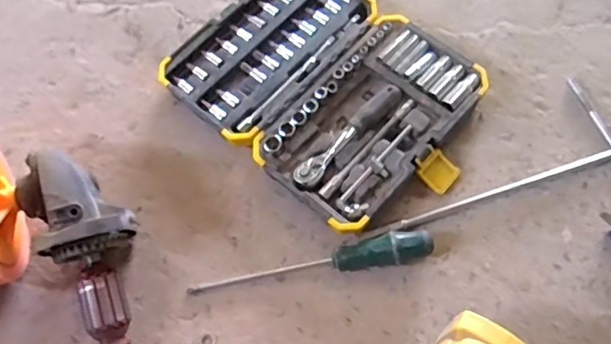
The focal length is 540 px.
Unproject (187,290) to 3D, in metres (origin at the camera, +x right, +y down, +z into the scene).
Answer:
(-0.117, 0.118, 0.545)

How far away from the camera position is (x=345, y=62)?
1.970ft

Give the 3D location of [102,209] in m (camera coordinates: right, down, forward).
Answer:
(-0.186, 0.034, 0.509)

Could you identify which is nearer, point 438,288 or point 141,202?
point 438,288

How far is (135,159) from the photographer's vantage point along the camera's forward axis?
2.036ft

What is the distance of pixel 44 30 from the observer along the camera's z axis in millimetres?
710

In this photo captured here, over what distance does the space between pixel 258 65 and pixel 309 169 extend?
148mm

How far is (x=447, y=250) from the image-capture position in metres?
0.536

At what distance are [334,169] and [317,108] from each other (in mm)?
76

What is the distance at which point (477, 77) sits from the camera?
1.903 feet

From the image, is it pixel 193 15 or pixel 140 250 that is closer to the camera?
pixel 140 250

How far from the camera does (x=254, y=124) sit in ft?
1.930

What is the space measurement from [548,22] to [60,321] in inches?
24.84

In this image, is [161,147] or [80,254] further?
[161,147]

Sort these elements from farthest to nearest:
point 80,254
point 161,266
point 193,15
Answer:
point 193,15, point 161,266, point 80,254

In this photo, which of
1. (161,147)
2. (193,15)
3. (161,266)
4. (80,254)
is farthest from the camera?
(193,15)

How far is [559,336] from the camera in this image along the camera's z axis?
0.496m

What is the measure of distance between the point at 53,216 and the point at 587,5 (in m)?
0.632

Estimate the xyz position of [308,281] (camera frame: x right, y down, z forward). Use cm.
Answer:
(0.3, 10.9, 53.9)

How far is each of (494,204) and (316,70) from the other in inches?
9.44

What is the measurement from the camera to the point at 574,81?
59.5 cm

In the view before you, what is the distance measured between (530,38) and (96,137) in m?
0.515

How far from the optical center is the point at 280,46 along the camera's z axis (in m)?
0.627
